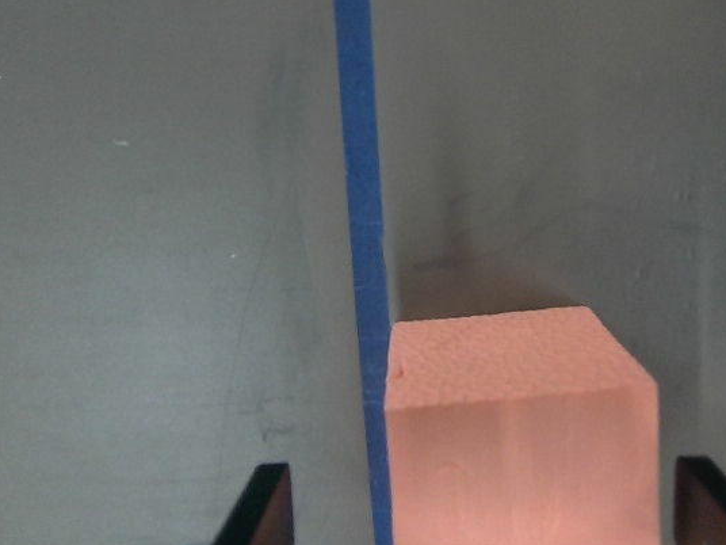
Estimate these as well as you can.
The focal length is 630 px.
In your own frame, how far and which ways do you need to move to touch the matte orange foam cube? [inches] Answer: right: 0.3 inches, then up: 1.0 inches, then back: 0.9 inches
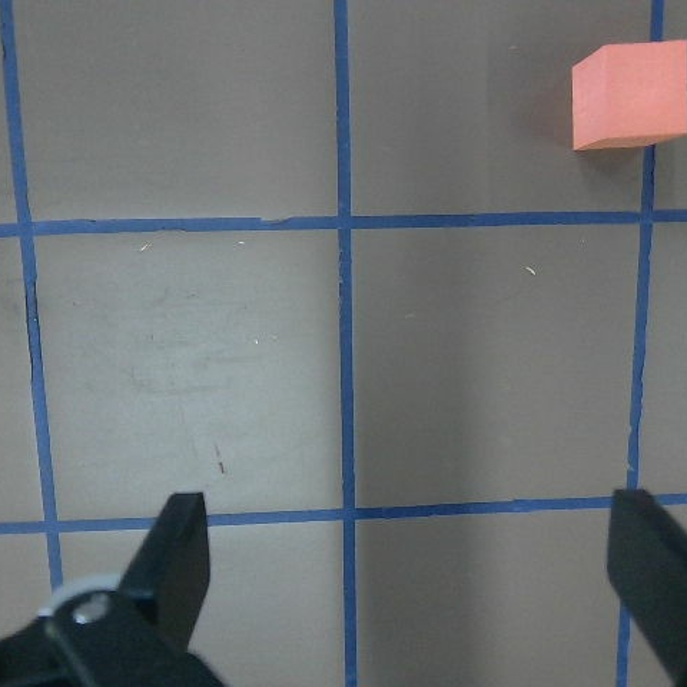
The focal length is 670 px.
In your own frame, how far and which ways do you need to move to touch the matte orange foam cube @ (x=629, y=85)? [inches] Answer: right: 6.4 inches, then up: 5.8 inches, then forward: 13.2 inches
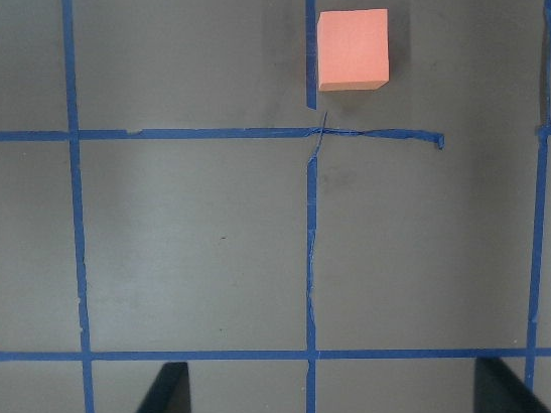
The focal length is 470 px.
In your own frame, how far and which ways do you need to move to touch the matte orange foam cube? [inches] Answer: right: 1.4 inches, then up: 6.9 inches, then forward: 10.5 inches
